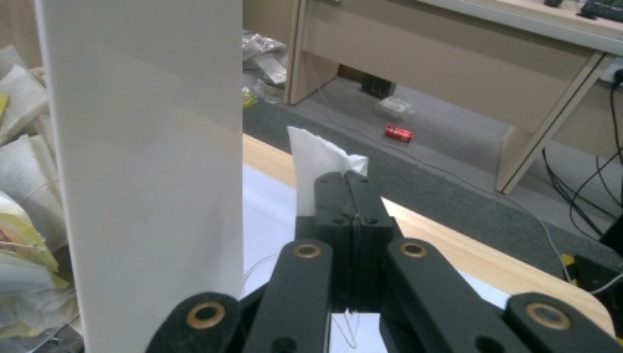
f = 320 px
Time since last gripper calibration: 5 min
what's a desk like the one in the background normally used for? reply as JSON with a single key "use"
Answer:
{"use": "working at, e.g. with a computer or paperwork"}
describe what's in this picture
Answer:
A black gripper holds a thin white paper-like item over a light wood table, with a white panel and a pile of white packets on the left and an office desk behind.
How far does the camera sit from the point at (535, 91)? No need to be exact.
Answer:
118 centimetres.
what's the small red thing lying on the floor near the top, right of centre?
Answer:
It looks like a red drinks can lying on its side.
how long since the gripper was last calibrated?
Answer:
The gripper was last calibrated 5 minutes ago.
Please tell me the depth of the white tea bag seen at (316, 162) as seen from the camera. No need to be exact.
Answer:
13 centimetres.
